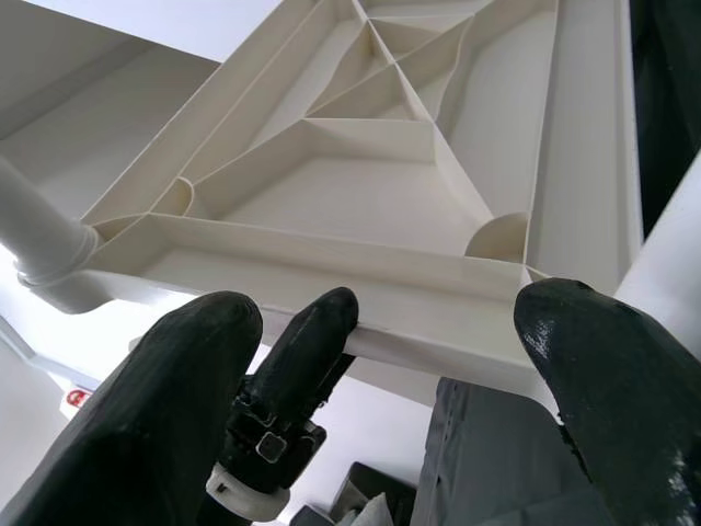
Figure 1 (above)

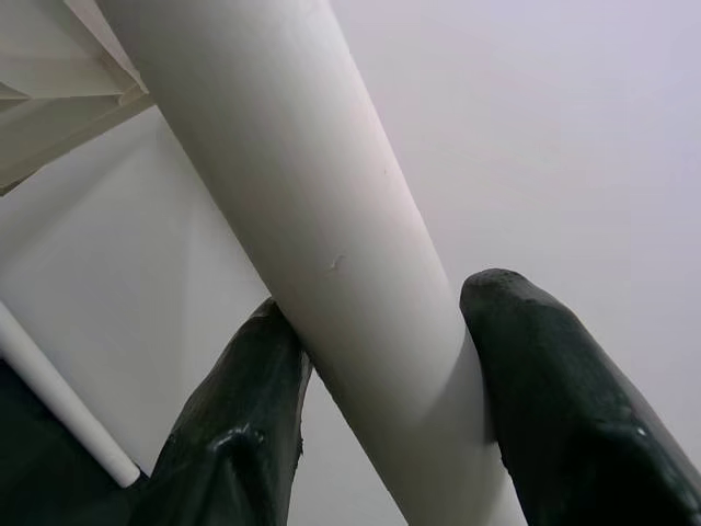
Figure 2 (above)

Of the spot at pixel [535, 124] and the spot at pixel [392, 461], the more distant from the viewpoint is the spot at pixel [535, 124].
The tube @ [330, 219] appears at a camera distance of 6.7 cm.
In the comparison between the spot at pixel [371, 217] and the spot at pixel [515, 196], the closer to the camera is the spot at pixel [371, 217].
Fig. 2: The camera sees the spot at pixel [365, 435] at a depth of 7.8 cm.
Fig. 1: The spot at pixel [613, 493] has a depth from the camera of 7.0 cm.
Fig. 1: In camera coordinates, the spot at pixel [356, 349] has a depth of 20.9 cm.
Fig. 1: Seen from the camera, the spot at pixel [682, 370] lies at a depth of 6.3 cm.
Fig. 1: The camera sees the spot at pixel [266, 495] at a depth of 21.9 cm.
